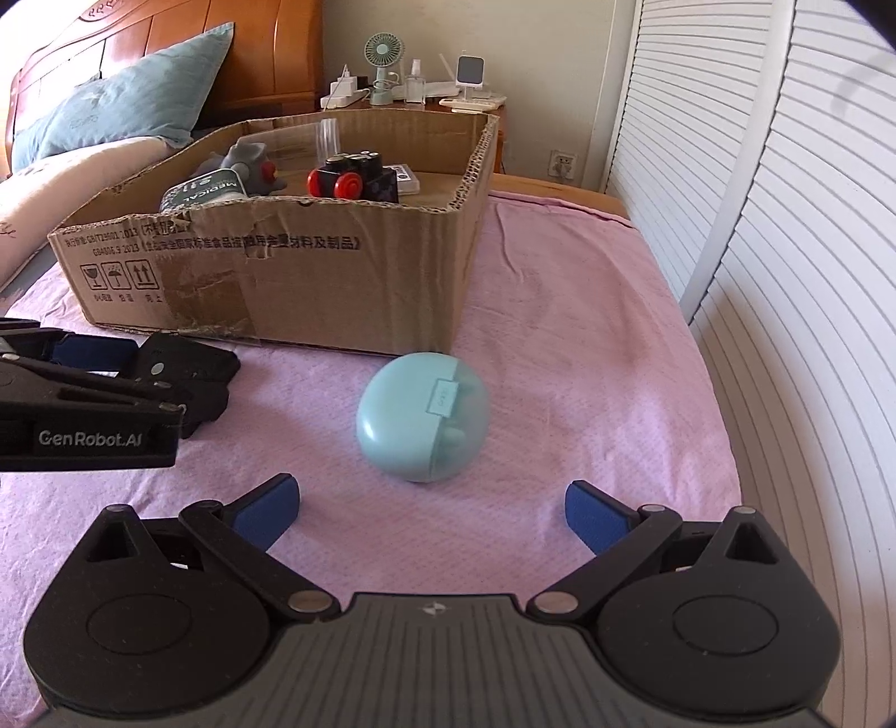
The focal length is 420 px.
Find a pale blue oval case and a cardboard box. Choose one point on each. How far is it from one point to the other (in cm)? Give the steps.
Pale blue oval case: at (423, 415), depth ≈ 15.2 cm
Cardboard box: at (358, 264), depth ≈ 15.6 cm
Offset across the image ≈ 6.3 cm
Depth offset = 15.6 − 15.2 = 0.4 cm
Straight-line distance = √(offset across the image² + depth offset²) = √(6.3² + 0.4²) = 6.3 cm
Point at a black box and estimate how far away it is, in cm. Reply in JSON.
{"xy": [190, 370], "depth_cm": 17.8}
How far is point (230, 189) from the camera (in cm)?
20.9
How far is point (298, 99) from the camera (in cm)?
86.6
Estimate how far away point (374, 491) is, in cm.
15.3
